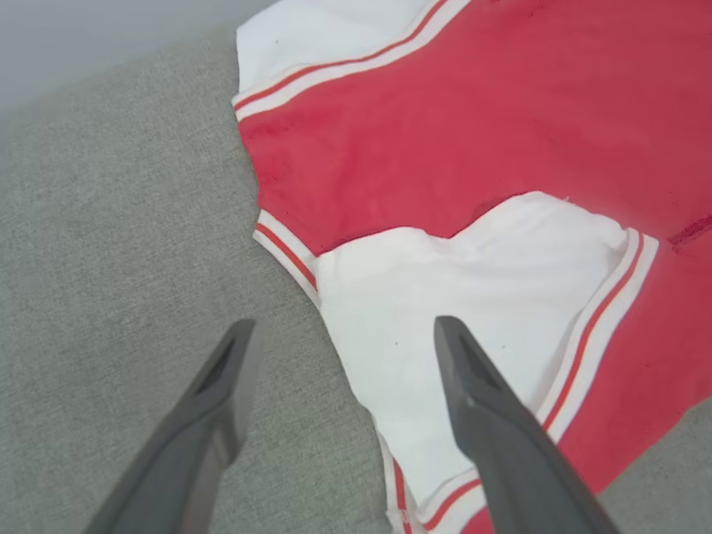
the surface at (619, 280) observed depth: 20.9 cm
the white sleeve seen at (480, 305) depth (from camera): 20.7 cm
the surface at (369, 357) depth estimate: 20.3 cm
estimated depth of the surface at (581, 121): 24.3 cm
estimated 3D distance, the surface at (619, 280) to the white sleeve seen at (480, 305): 6.8 cm
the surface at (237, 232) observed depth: 22.6 cm
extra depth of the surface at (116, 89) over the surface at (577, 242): 4.5 cm
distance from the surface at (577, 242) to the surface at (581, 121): 7.7 cm
